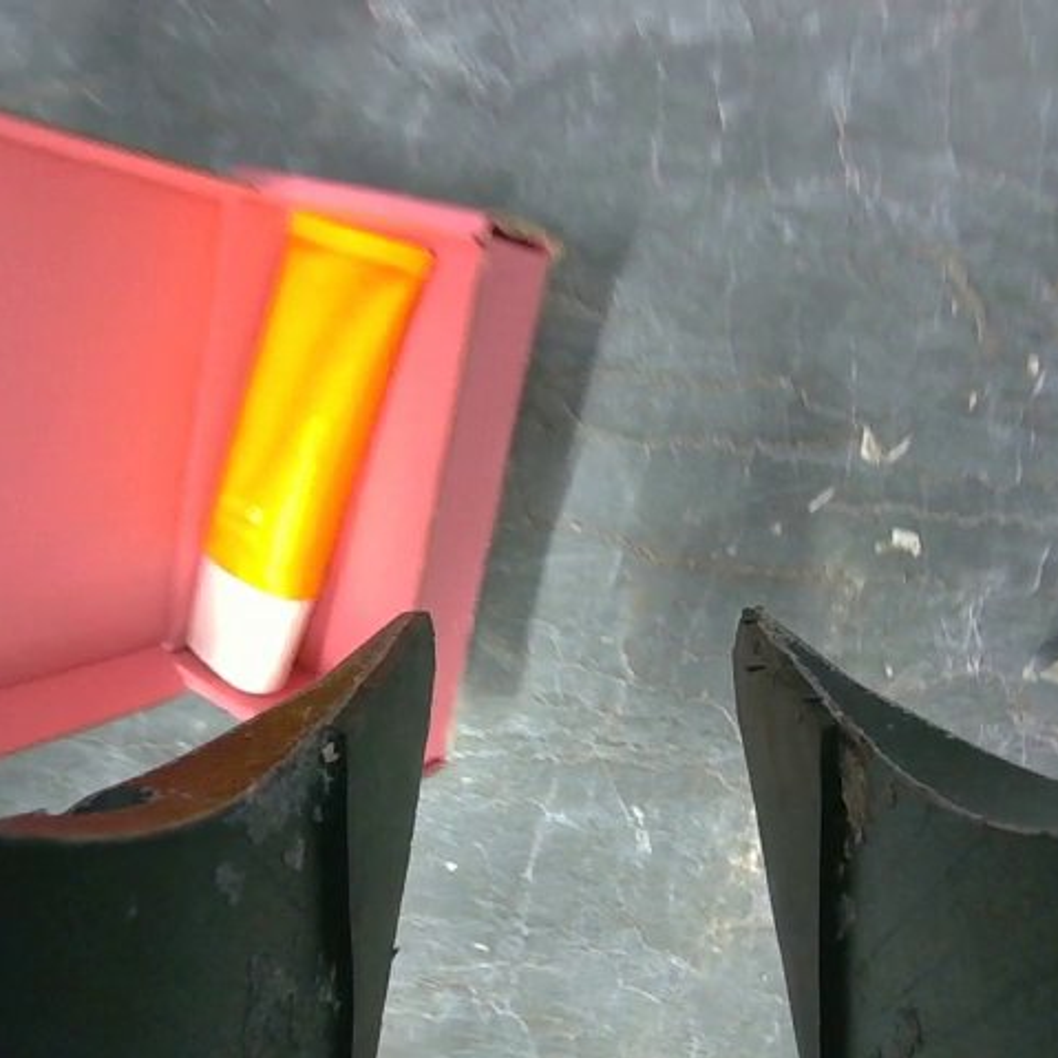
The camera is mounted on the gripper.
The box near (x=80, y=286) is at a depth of 17.0 centimetres.
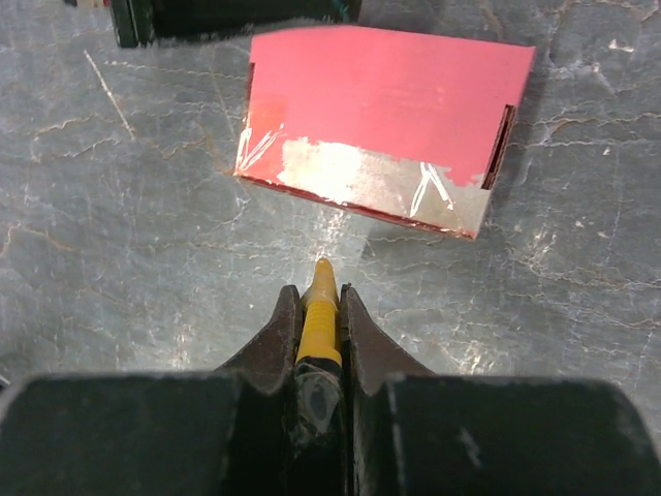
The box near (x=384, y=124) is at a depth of 18.1 centimetres.
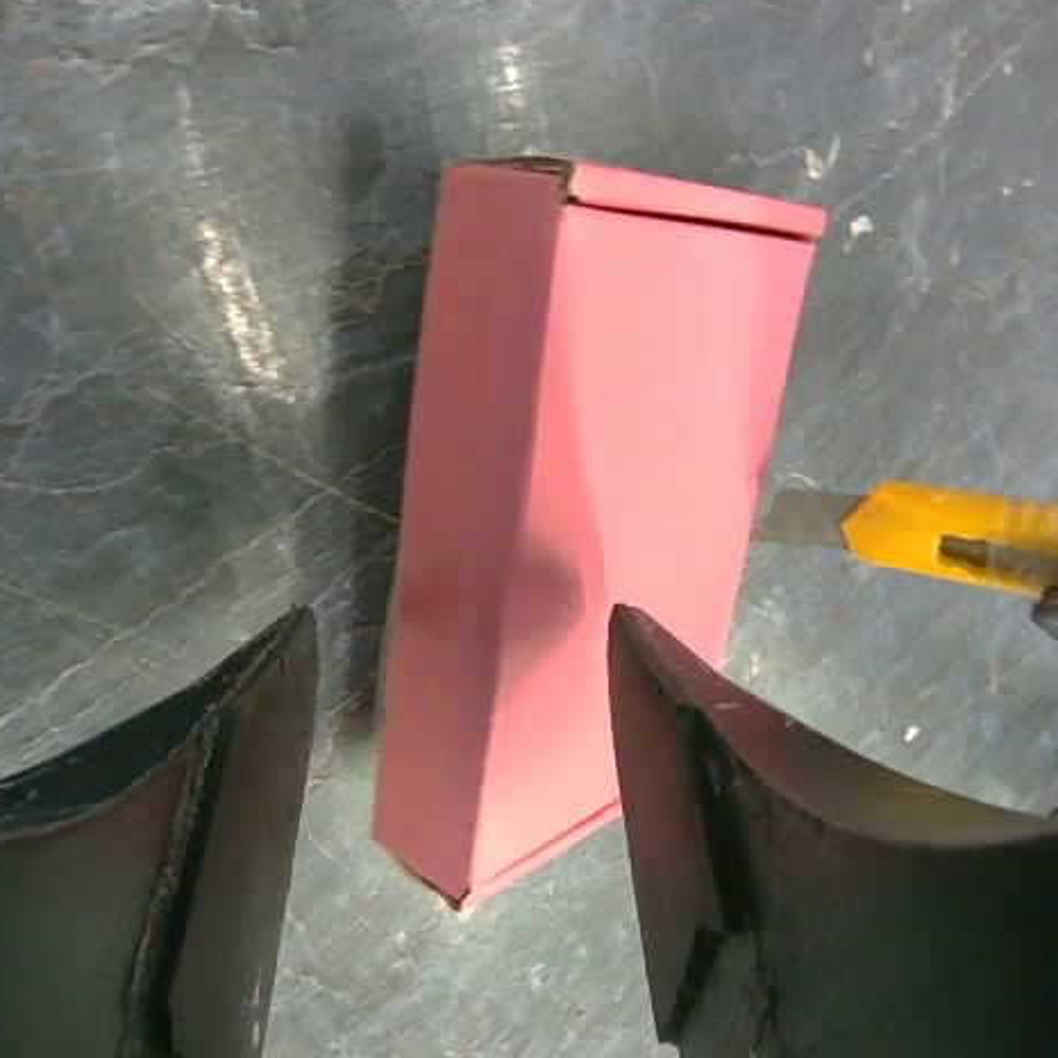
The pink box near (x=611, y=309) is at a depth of 13.5 centimetres.
